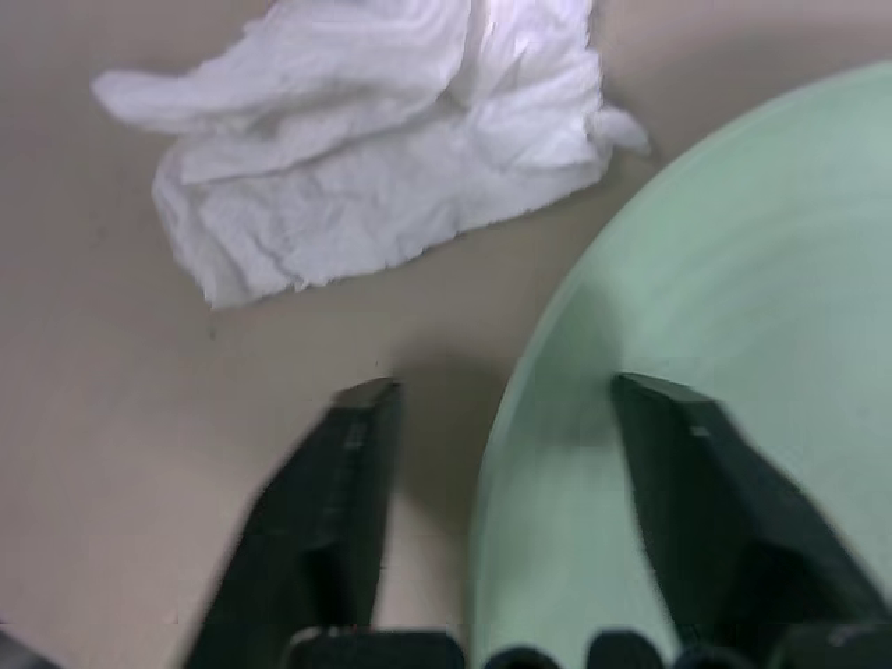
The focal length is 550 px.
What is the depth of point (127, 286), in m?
0.111
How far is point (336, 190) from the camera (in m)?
0.108
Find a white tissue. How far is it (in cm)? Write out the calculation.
Pixel: (367, 131)
Endpoints: (158, 204), (587, 34)
Apparent size = sqrt((587 - 158)^2 + (204 - 34)^2) = 461 px
Actual size ≈ 9.1 cm
Depth = focal length * actual size / apparent size = 550 * 9.1 / 461 = 10.9 cm
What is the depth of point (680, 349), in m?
0.109
